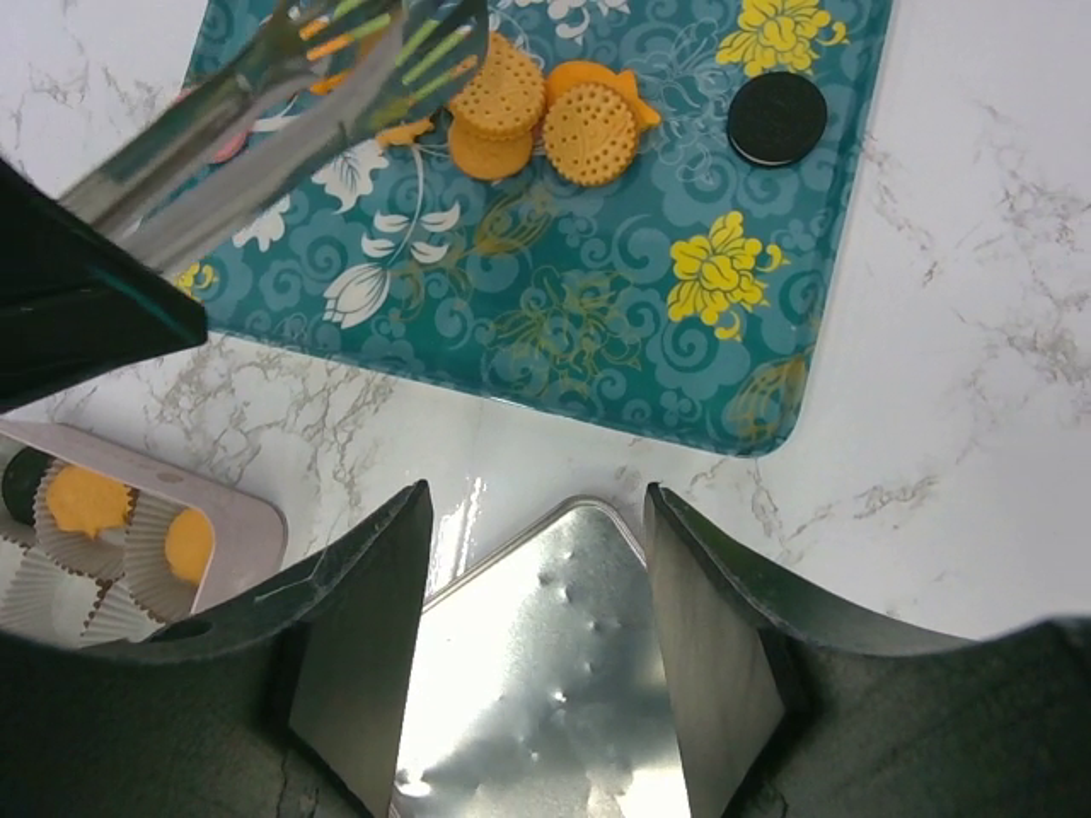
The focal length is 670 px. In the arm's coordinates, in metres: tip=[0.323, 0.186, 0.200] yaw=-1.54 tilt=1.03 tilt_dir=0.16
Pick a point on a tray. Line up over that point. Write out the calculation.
Tray: at (536, 290)
Where the gripper would land: (613, 509)
Error right in the picture ~ -0.037 m
Error up in the picture ~ 0.112 m
Picture right, in the arm's axes = (cos(yaw), sin(yaw)) = (cos(-1.54), sin(-1.54)) = (0.031, -1.000)
Picture up, in the arm's axes = (-sin(yaw), cos(yaw)) = (1.000, 0.031)
Move = error right * picture right + error up * picture up = -0.037 * (0.031, -1.000) + 0.112 * (1.000, 0.031) = (0.111, 0.040) m
Goal = tip + move = (0.323, 0.186) + (0.111, 0.040) = (0.434, 0.226) m
Length of the move = sqrt(0.111**2 + 0.040**2) = 0.118 m
Lined up before moving (within 0.02 m)? 0.118 >= 0.02, so no
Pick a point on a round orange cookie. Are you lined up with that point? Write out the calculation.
Round orange cookie: at (588, 132)
Where the gripper would land: (613, 509)
Error right in the picture ~ -0.004 m
Error up in the picture ~ 0.184 m
Picture right, in the arm's axes = (cos(yaw), sin(yaw)) = (cos(-1.54), sin(-1.54)) = (0.031, -1.000)
Picture up, in the arm's axes = (-sin(yaw), cos(yaw)) = (1.000, 0.031)
Move = error right * picture right + error up * picture up = -0.004 * (0.031, -1.000) + 0.184 * (1.000, 0.031) = (0.184, 0.010) m
Goal = tip + move = (0.323, 0.186) + (0.184, 0.010) = (0.507, 0.196) m
Length of the move = sqrt(0.184**2 + 0.010**2) = 0.184 m
Lined up (within 0.02 m)? 0.184 >= 0.02, so no
